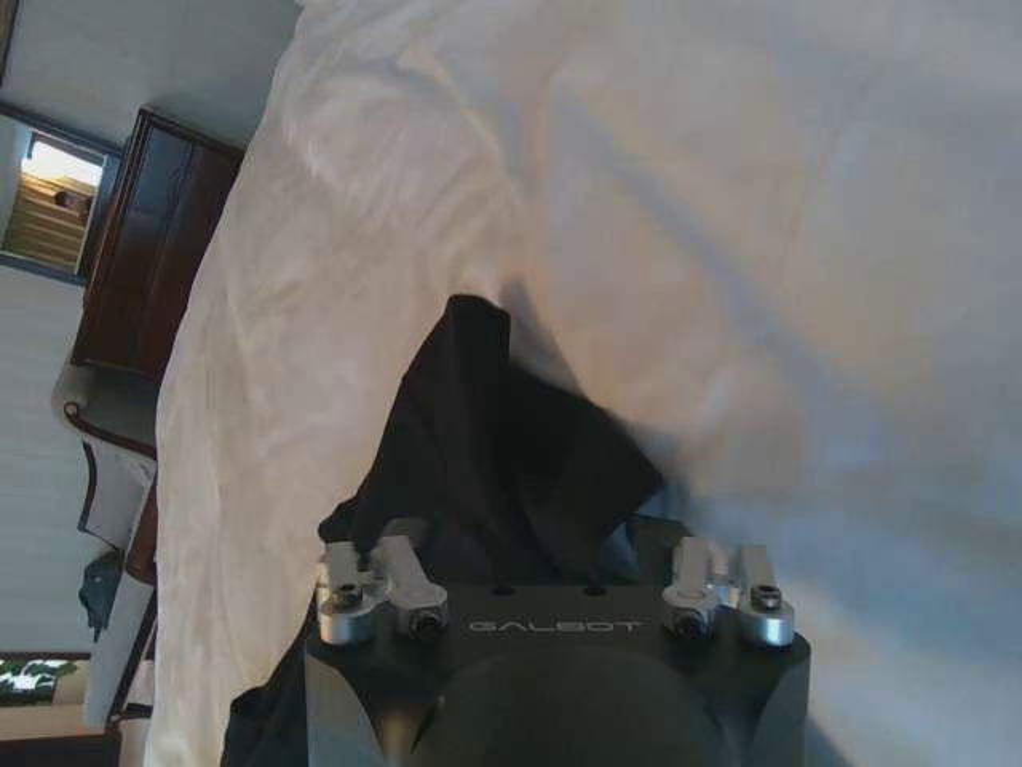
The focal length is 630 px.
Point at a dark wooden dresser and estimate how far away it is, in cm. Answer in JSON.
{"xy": [176, 179], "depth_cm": 255.3}
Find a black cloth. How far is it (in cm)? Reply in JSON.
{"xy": [519, 475], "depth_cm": 27.0}
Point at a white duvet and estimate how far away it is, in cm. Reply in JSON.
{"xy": [740, 214], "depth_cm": 22.2}
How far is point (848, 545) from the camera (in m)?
0.171
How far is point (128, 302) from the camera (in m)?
2.656
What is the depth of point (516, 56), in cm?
40.5
